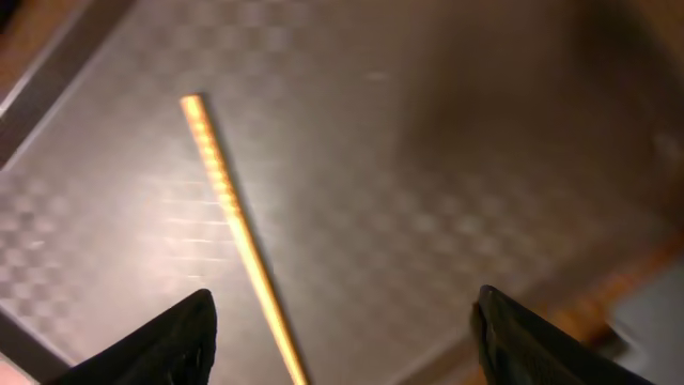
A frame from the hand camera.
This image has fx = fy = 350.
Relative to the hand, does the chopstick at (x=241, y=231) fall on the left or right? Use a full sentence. Compared with the jaws, the chopstick at (x=241, y=231) is off to the left.
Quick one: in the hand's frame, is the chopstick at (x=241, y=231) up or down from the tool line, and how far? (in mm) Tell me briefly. You'd move 40 mm down.
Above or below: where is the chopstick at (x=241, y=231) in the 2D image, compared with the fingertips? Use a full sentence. In the 2D image, the chopstick at (x=241, y=231) is above the fingertips.
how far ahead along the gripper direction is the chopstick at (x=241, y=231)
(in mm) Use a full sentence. The along-axis distance from the fingertips to the chopstick at (x=241, y=231) works out to 111 mm.
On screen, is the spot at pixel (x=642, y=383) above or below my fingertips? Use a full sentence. In the frame, the spot at pixel (x=642, y=383) is below the fingertips.
